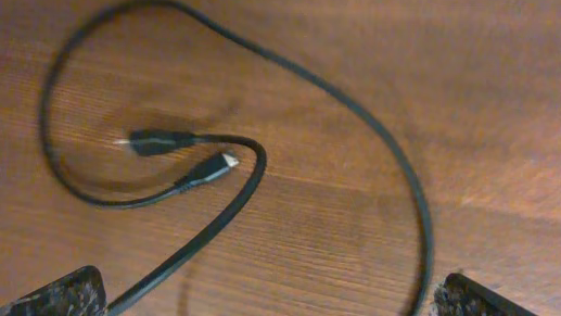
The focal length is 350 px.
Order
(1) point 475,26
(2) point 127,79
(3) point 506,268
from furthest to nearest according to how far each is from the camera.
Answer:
(2) point 127,79 → (1) point 475,26 → (3) point 506,268

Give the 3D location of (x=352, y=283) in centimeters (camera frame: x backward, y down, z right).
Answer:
(-22.4, 8.1, 4.6)

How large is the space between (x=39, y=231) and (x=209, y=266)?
0.14m

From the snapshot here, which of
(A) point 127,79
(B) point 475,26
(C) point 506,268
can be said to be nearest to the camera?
(C) point 506,268

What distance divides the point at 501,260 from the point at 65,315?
0.759 ft

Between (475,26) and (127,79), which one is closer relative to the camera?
(475,26)

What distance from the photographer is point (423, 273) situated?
21.9 cm

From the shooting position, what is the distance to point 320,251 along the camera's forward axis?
0.754ft

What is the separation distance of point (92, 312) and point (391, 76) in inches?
8.51

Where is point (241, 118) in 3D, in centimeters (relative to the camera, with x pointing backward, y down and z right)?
(-25.0, -2.7, -2.8)

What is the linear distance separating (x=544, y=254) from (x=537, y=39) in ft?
0.45

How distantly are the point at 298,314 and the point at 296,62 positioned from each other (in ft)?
0.56

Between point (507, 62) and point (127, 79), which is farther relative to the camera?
point (127, 79)

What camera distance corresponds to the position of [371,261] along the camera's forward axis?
0.737ft

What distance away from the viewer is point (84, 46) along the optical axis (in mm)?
276

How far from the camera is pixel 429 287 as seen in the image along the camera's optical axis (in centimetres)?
21.8

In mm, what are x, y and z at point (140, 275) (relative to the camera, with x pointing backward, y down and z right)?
(-244, 82, -98)

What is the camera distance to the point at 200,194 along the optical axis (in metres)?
0.25

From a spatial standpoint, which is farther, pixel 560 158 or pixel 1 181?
pixel 1 181

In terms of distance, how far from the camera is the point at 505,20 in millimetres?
234

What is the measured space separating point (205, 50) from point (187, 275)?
16.1 cm

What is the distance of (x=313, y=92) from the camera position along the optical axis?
0.24 metres

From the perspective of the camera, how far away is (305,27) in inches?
9.93
